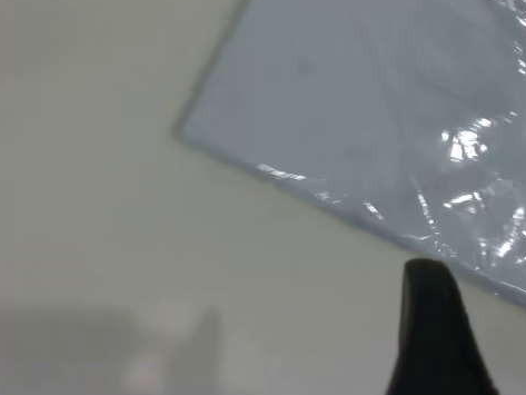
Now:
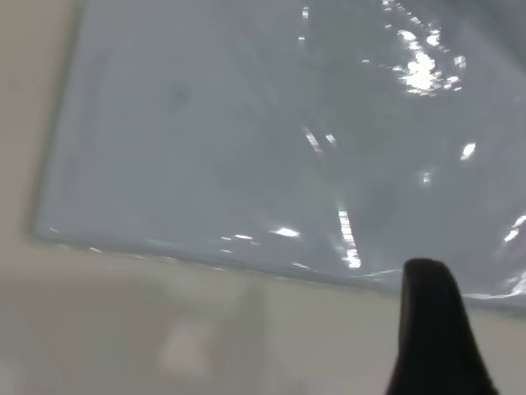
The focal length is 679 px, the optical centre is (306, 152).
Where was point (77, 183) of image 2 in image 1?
[221, 114]
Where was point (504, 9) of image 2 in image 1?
out of view
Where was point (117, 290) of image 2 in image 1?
[231, 198]
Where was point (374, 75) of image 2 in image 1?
[454, 93]
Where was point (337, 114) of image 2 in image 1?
[420, 114]
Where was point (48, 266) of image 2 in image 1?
[188, 166]
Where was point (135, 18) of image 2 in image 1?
[288, 10]
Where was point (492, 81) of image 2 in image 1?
out of view
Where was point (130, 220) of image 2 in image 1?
[251, 151]
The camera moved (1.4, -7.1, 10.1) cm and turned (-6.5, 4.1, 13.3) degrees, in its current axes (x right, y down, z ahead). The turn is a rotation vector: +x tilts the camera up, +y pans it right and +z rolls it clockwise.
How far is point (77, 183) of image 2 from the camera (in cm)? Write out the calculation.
Same point in image 1: (221, 114)
Lens distortion: small
Corrected for the turn = (221, 114) rotated by (6.5, -4.1, -13.3) degrees = (155, 63)
Parallax in y = 63 − 183 = -120 px
Pixels from centre = 63 − 152 = -89 px
Depth = (focal length × move down − pixels from centre × move ahead) ÷ parallax = (679 × (-7.1) − (-89) × 10.1) ÷ (-120) = (-4820.9 − (-898.9)) ÷ (-120) = -3922 ÷ (-120) = 32.7 cm
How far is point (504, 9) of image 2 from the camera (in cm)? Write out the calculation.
Same point in image 1: out of view, so can't triangulate
Depth ≈ 38.7 cm
